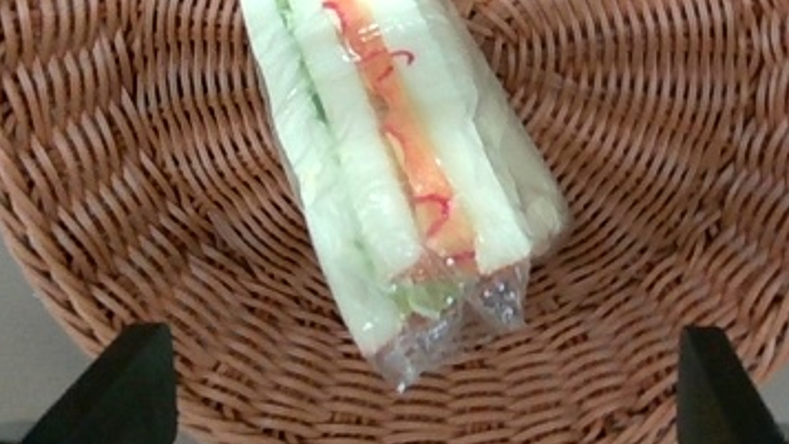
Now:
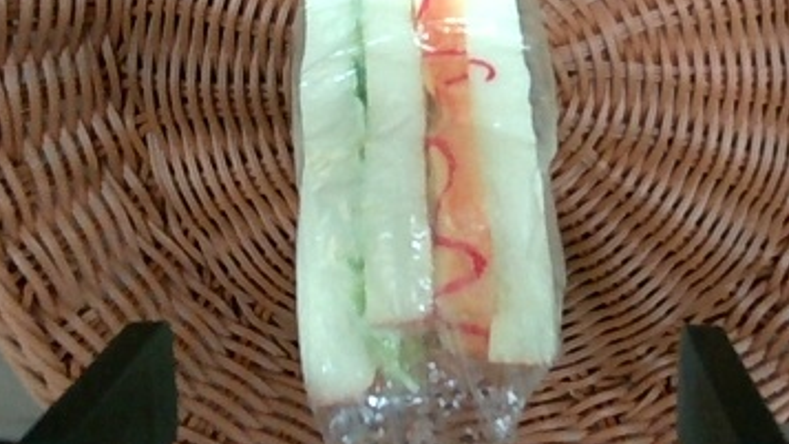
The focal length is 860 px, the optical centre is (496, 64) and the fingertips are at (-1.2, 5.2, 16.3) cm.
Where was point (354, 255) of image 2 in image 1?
[355, 238]
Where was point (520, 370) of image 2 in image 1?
[506, 271]
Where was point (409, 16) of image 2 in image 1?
[336, 39]
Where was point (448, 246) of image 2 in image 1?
[421, 202]
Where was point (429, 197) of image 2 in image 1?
[397, 173]
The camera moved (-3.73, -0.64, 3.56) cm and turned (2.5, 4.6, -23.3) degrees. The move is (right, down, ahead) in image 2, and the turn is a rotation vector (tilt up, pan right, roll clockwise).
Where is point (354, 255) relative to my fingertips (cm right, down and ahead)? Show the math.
In image 1: (355, 238)
Lens distortion: small
Corrected for the turn = (355, 238) rotated by (-2.5, -4.6, 23.3) degrees = (216, 194)
Shift in x = 216 - 354 = -138 px
Pixels from centre = 216 - 496 = -280 px
Depth = (focal length * move right - pixels from centre * move ahead) / shift = (860 * (-3.73) - (-280) * 3.56) / (-138) = (-3207.8 - (-996.8)) / (-138) = -2211 / (-138) = 16.0 cm
Right of the camera = (x - centre x) * depth / focal length = (354 - 496) * 16.0 / 860 = -2.6 cm
Down from the camera = (y - centre y) * depth / focal length = (255 - 64) * 16.0 / 860 = 3.6 cm
From the fingertips = (right, down, depth) - fingertips = (-2.6, 3.6, 16.0) - (-1.2, 5.2, 16.3) = (-1.4, -1.6, -0.3) cm
Between the fingers? maybe
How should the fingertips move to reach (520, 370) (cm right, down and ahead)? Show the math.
In image 1: (506, 271)
Lens distortion: small
Corrected for the turn = (506, 271) rotated by (-2.5, -4.6, 23.3) degrees = (347, 284)
Shift in x = 347 - 520 = -173 px
Pixels from centre = 347 - 496 = -149 px
Depth = (focal length * move right - pixels from centre * move ahead) / shift = (860 * (-3.73) - (-149) * 3.56) / (-173) = (-3207.8 - (-530.44)) / (-173) = -2677.36 / (-173) = 15.5 cm
Right of the camera = (x - centre x) * depth / focal length = (520 - 496) * 15.5 / 860 = 0.4 cm
Down from the camera = (y - centre y) * depth / focal length = (370 - 64) * 15.5 / 860 = 5.5 cm
From the fingertips = (right, down, depth) - fingertips = (0.4, 5.5, 15.5) - (-1.2, 5.2, 16.3) = (1.6, 0.3, -0.8) cm
Between the fingers? yes
